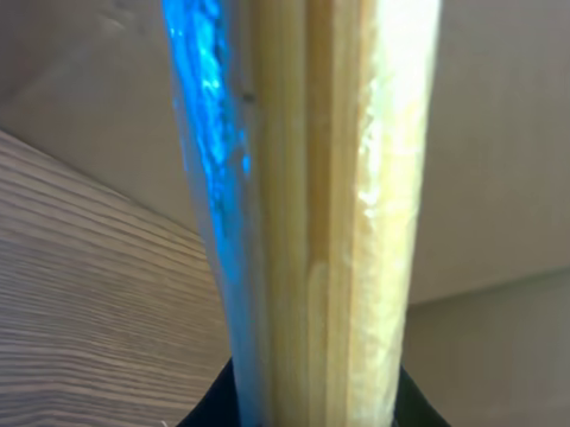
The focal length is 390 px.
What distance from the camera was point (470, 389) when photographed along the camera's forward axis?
644 millimetres

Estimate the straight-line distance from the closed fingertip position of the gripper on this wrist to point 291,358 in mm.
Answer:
40

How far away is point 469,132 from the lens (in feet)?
1.08

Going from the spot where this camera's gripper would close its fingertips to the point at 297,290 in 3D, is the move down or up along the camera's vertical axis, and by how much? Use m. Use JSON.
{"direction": "up", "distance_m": 0.024}

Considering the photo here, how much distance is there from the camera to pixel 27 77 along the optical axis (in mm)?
248

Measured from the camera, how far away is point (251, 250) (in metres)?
0.06

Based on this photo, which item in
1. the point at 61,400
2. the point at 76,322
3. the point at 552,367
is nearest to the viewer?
the point at 61,400

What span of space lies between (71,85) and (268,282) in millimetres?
257

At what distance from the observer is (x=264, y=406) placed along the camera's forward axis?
0.06m

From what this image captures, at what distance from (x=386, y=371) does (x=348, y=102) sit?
0.137 feet

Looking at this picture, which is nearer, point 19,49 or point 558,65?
point 19,49

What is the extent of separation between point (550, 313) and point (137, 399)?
26.21 inches

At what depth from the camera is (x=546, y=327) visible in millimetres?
623

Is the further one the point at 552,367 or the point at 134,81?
the point at 552,367

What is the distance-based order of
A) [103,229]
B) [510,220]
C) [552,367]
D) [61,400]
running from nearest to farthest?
[61,400]
[103,229]
[510,220]
[552,367]

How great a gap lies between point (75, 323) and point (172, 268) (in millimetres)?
98

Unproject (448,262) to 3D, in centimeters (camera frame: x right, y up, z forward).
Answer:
(24.5, -7.4, 56.0)

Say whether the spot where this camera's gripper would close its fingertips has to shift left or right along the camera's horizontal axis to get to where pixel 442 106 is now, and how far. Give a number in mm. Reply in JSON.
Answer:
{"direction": "right", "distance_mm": 119}

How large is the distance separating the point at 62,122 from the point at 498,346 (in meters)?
0.71

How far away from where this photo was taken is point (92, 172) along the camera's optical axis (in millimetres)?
306

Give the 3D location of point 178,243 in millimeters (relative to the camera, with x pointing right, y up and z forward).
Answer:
(-96, -28, 359)

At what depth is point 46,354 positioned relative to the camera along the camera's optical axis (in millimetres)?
232

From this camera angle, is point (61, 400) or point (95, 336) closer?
point (61, 400)

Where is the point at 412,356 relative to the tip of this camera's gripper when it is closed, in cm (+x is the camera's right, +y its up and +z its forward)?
(23.3, -23.5, 61.2)

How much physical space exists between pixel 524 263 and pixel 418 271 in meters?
0.17

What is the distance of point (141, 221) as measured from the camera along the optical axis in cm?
33.1

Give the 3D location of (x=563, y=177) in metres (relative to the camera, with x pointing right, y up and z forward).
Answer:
(0.294, 0.038, 0.381)
